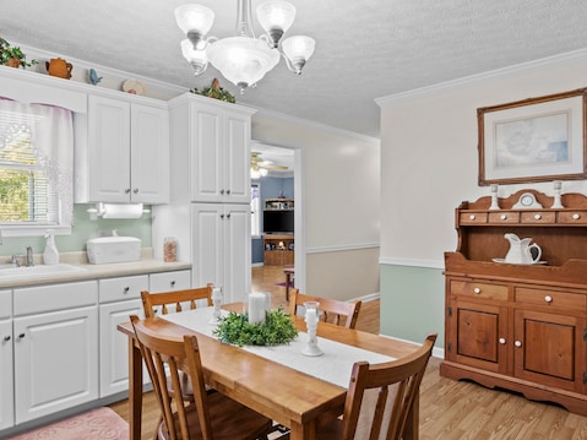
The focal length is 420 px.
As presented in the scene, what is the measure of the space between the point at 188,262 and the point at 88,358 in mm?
954

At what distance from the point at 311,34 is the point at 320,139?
269 cm

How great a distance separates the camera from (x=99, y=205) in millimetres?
3158

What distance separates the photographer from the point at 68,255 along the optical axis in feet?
10.0

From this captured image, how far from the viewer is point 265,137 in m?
4.66

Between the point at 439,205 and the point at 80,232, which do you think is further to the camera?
the point at 439,205

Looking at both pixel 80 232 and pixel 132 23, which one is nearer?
pixel 132 23

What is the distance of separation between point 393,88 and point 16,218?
3.30m

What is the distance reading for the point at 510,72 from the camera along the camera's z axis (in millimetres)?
3422

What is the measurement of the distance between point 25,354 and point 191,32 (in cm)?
205

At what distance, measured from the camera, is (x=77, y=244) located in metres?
3.13

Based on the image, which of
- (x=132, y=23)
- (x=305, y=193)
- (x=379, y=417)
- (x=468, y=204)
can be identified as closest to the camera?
(x=379, y=417)

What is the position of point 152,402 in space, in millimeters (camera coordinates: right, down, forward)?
(-989, 1278, 2860)

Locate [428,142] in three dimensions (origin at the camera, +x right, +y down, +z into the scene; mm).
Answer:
(1250, -720, 3934)

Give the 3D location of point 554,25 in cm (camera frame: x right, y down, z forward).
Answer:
(162, -121, 266)

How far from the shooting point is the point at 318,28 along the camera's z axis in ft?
8.61

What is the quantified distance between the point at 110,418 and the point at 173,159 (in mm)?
1937

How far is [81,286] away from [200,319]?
1022 millimetres

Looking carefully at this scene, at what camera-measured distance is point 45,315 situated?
2443mm

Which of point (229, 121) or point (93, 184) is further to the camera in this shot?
point (229, 121)

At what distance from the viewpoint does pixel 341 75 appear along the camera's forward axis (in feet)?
11.5

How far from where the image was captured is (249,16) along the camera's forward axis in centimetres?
229

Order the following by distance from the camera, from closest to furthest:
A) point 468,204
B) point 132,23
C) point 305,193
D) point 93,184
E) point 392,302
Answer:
point 132,23 → point 93,184 → point 468,204 → point 392,302 → point 305,193
